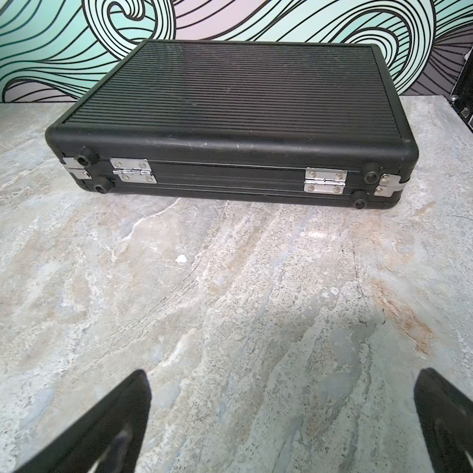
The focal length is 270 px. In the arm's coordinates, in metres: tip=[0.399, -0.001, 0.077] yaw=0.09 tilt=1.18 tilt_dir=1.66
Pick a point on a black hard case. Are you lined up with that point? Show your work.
Black hard case: pixel (235, 114)
Spot straight below the gripper: (275, 422)
Gap right in the image ≈ -0.039 m
Gap up in the image ≈ 0.195 m
Image right, in the arm's axes = (cos(yaw), sin(yaw)) = (cos(0.09), sin(0.09)) = (0.996, 0.090)
Image up, in the arm's axes = (-sin(yaw), cos(yaw)) = (-0.090, 0.996)
Move = gap right × image right + gap up × image up = -0.039 × (0.996, 0.090) + 0.195 × (-0.090, 0.996) = (-0.056, 0.191) m
New position = tip + move = (0.399, -0.001) + (-0.056, 0.191) = (0.343, 0.190) m
Length of the move = √((-0.056)² + 0.191²) = 0.199 m
Lined up (within 0.02 m)? 0.199 ≥ 0.02, so no
